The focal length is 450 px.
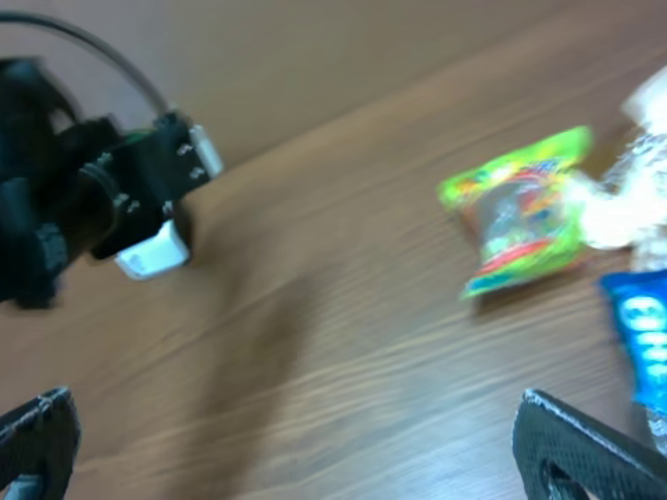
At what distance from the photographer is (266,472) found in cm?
40.8

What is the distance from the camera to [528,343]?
15.93 inches

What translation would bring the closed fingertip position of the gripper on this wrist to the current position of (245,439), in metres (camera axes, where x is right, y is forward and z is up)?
(-0.078, 0.339, -0.150)

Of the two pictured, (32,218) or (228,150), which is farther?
(228,150)

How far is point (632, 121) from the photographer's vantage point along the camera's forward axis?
50.6 cm

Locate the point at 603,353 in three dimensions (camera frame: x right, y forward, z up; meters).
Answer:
(0.216, 0.381, -0.083)

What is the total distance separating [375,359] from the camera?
0.440 metres

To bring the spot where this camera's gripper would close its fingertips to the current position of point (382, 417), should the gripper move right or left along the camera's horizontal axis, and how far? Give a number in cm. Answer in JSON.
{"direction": "right", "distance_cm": 5.2}

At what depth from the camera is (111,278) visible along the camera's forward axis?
0.640 m

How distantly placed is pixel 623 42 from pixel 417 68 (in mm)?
247

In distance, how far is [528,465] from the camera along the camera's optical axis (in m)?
0.094

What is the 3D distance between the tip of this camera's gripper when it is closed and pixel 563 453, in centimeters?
5.0

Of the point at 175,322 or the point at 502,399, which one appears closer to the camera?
the point at 502,399

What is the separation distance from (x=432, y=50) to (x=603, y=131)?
256 millimetres

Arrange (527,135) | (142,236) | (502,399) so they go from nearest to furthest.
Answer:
(142,236) < (502,399) < (527,135)

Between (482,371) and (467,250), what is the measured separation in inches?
5.08

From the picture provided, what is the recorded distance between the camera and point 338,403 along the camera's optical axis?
0.426 metres

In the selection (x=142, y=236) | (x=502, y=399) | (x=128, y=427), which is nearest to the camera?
(x=142, y=236)

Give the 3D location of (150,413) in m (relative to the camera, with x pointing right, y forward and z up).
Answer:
(-0.203, 0.484, -0.182)

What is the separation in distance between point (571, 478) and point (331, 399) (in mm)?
365

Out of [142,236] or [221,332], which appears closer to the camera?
[142,236]

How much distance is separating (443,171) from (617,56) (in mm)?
252

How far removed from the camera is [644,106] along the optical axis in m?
0.409

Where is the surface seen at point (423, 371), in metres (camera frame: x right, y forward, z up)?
(0.080, 0.419, -0.111)

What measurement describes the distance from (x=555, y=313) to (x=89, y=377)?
1.738 ft

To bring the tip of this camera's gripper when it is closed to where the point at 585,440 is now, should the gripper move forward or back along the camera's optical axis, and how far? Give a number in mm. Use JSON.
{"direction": "back", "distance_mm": 18}

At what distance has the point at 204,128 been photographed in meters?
0.643
